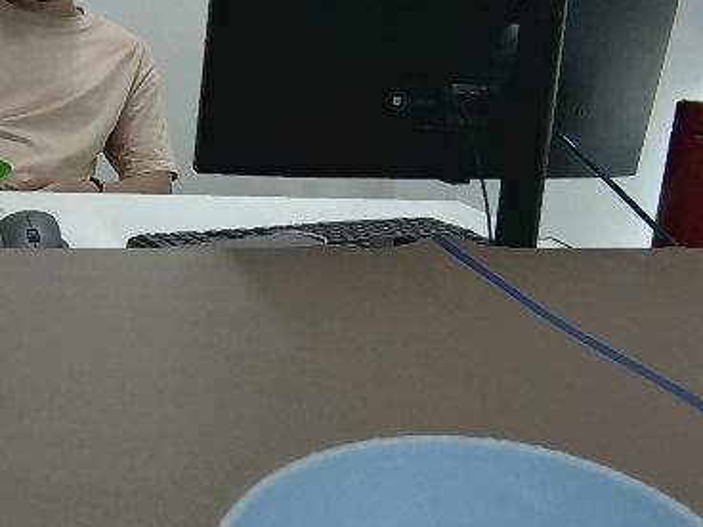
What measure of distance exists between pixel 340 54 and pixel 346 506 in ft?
1.996

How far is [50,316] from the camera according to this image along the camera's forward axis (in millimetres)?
456

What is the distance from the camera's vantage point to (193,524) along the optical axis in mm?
284

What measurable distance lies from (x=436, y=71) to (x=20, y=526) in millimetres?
592

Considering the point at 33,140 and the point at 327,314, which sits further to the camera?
the point at 33,140

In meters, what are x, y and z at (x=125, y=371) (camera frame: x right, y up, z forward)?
(-0.102, -0.049, 0.397)

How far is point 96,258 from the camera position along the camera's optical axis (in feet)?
1.865

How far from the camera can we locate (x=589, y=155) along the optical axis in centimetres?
91.9

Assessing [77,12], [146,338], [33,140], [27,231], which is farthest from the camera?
[77,12]

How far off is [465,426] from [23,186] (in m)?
1.222

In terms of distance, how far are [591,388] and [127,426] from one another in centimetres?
22.4

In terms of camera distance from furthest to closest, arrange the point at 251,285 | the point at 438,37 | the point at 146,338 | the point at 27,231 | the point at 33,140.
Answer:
1. the point at 33,140
2. the point at 27,231
3. the point at 438,37
4. the point at 251,285
5. the point at 146,338

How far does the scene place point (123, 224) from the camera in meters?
1.027

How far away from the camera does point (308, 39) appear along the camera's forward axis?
0.711 metres

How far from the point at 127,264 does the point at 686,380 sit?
33.8cm

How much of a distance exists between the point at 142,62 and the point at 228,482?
1431mm

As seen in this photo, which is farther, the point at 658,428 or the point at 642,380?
the point at 642,380

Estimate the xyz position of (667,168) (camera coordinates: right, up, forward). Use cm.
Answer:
(31.1, 9.3, 87.0)

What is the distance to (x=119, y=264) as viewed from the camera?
0.560 metres

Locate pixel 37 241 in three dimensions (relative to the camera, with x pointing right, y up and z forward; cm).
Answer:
(-31.5, 2.2, 87.8)

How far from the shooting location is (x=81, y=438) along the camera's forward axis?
0.333 metres

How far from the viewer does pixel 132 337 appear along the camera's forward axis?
440 millimetres

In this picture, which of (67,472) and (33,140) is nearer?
(67,472)
